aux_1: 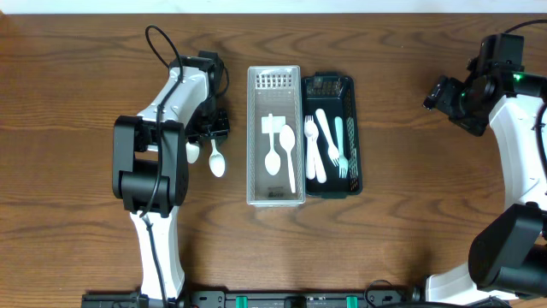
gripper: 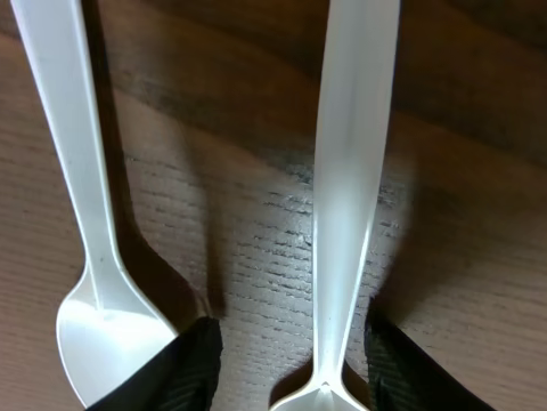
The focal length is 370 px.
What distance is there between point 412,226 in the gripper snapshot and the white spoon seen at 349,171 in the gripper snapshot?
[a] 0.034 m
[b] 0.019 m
b
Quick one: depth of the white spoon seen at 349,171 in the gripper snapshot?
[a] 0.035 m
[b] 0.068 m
b
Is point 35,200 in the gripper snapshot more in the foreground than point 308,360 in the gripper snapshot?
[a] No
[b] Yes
b
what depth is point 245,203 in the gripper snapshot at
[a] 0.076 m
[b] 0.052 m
a
